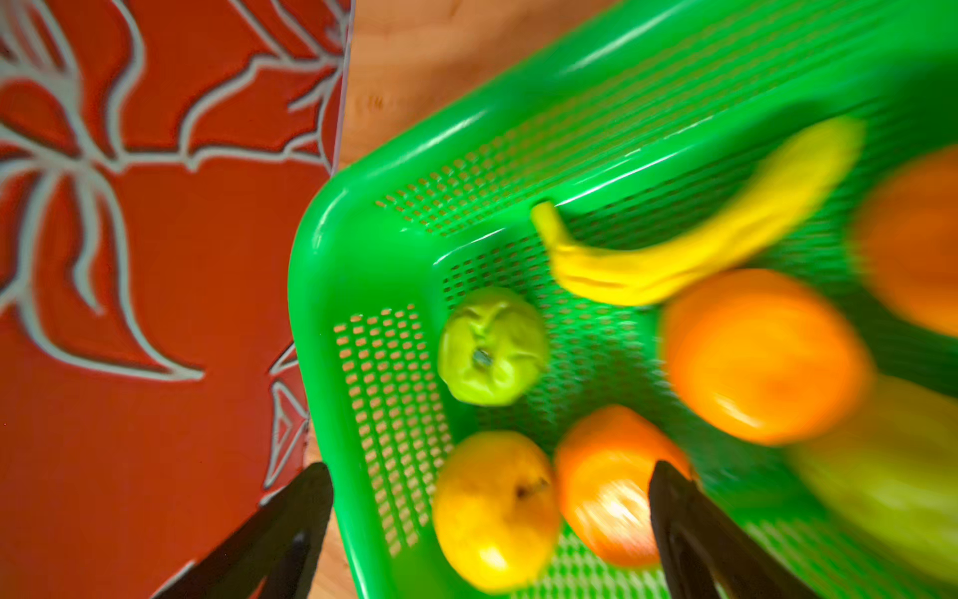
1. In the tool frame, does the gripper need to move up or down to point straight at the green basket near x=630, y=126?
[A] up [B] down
A
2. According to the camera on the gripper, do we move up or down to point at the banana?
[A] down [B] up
B
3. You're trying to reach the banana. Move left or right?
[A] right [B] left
A
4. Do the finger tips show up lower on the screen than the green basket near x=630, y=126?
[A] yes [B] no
A
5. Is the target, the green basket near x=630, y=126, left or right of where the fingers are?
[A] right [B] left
A
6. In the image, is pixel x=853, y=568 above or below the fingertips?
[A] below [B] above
A
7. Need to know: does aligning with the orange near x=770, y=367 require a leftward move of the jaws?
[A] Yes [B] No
B
